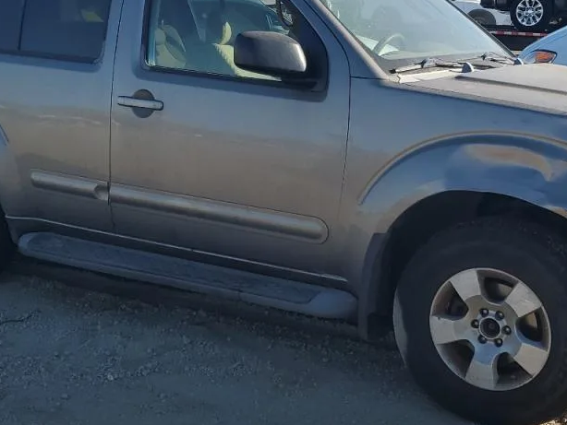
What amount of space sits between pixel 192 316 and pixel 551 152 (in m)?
2.23

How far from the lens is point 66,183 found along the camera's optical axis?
195 inches

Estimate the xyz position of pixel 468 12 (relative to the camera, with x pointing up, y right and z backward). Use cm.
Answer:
(132, 122, -618)

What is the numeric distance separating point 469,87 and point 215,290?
1474 mm

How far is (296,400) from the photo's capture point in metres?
4.10

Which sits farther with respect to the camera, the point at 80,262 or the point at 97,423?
the point at 80,262

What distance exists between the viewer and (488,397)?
12.3 feet

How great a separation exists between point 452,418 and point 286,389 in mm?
742

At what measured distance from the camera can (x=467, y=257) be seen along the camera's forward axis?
371cm

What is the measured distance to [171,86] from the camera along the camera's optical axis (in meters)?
4.56

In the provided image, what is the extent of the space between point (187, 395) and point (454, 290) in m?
1.24

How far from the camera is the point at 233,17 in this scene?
4629mm

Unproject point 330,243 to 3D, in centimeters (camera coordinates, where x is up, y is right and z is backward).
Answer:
(-14, 20, -417)

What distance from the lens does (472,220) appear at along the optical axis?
3.80 meters

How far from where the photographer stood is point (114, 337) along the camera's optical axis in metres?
4.77

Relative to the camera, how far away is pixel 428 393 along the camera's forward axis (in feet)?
12.9

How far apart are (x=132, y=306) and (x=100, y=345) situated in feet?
1.79

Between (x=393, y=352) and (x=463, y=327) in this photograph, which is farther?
(x=393, y=352)

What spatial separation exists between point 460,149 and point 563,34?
12.9 ft

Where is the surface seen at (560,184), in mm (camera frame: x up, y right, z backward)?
(105, 1052, -3560)
